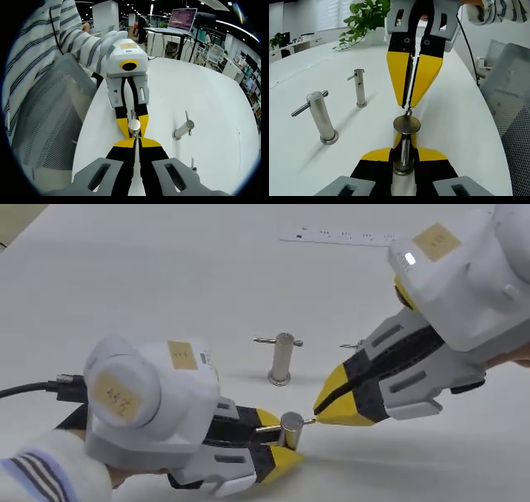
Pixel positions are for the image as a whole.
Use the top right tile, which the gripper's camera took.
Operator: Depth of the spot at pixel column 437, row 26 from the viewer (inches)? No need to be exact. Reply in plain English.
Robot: The distance from the camera to the spot at pixel column 437, row 26 is 4 inches.
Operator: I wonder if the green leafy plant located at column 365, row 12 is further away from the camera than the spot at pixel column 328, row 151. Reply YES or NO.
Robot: YES.
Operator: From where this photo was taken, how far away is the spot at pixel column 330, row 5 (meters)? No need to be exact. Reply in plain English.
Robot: The depth of the spot at pixel column 330, row 5 is 2.41 meters.
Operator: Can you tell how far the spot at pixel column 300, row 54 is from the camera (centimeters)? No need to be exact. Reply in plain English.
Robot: The spot at pixel column 300, row 54 is at a depth of 63 centimeters.
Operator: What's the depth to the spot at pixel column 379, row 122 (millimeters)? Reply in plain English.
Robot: The camera sees the spot at pixel column 379, row 122 at a depth of 182 millimeters.
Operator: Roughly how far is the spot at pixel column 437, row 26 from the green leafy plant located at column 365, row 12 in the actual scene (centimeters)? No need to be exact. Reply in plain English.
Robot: The segment joining the spot at pixel column 437, row 26 and the green leafy plant located at column 365, row 12 has a length of 75 centimeters.
